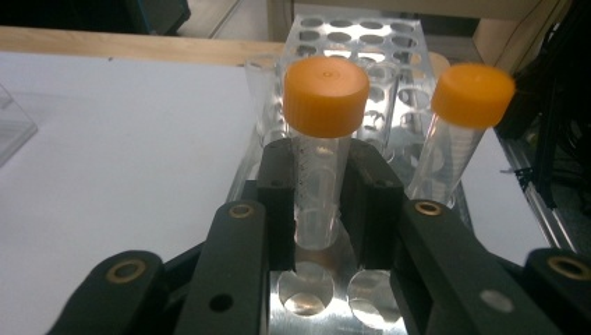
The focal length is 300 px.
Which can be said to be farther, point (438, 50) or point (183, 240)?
point (438, 50)

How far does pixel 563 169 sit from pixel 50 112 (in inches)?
59.19

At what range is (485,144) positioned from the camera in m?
0.26

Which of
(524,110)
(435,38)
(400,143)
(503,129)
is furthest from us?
(435,38)

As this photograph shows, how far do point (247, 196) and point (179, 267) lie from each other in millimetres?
25

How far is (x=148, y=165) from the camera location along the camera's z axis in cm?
23.9

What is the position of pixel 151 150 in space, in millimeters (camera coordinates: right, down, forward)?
(-120, -14, 251)

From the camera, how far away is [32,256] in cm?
18.8

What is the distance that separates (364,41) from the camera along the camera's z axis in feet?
0.73

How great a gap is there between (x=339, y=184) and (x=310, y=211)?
0.01 meters

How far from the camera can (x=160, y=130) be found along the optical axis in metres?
0.27

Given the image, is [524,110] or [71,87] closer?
[71,87]

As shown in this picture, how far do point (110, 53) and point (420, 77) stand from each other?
395 mm

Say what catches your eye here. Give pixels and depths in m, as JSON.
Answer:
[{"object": "orange-capped tube", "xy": [321, 161], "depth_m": 0.079}]

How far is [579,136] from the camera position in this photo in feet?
3.72

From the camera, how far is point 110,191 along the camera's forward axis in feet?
0.73

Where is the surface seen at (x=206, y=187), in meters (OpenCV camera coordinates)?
(-0.065, 0.015, 0.225)

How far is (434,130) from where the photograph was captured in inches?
4.02
